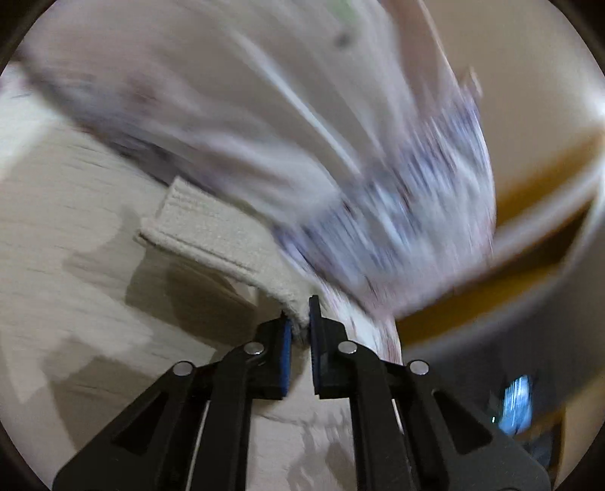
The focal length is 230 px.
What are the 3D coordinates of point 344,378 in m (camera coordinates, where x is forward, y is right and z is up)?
(0.068, 0.015, -0.044)

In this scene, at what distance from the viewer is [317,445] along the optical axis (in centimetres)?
17.6

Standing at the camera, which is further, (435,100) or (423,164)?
(423,164)

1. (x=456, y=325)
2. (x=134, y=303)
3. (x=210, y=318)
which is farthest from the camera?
(x=456, y=325)

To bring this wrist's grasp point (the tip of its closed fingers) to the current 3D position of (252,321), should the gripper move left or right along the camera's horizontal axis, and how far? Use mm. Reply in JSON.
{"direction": "left", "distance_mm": 42}

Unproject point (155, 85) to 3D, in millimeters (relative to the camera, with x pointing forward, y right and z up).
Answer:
(98, -91, 103)

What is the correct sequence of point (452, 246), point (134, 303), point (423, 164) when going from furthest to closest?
point (452, 246)
point (423, 164)
point (134, 303)

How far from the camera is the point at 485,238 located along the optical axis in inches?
15.93

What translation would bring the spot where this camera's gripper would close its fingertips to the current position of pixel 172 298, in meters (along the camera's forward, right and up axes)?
(0.007, -0.086, 0.001)

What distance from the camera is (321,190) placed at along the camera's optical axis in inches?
9.07

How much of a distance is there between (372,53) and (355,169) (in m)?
0.131

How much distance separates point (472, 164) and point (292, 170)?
30.2 cm

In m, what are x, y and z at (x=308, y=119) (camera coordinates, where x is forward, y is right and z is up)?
(0.159, 0.006, 0.098)

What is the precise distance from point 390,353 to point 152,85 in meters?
0.657

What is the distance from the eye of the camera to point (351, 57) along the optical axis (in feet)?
0.399

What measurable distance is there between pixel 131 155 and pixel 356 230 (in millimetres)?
277

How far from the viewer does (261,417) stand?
0.149m

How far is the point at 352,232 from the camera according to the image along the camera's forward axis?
311 millimetres

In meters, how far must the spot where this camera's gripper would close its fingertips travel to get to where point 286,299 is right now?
0.032

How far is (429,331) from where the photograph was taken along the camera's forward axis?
1440 mm

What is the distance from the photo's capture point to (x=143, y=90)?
9.8 centimetres

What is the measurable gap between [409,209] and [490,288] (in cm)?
158.4

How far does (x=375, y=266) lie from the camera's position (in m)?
0.357

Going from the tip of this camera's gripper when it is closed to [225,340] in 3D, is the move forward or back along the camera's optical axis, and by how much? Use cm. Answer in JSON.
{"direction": "forward", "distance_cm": 2.9}

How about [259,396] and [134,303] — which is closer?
[259,396]

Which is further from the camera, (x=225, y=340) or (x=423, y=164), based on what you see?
(x=423, y=164)

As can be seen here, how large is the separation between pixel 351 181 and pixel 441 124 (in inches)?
6.53
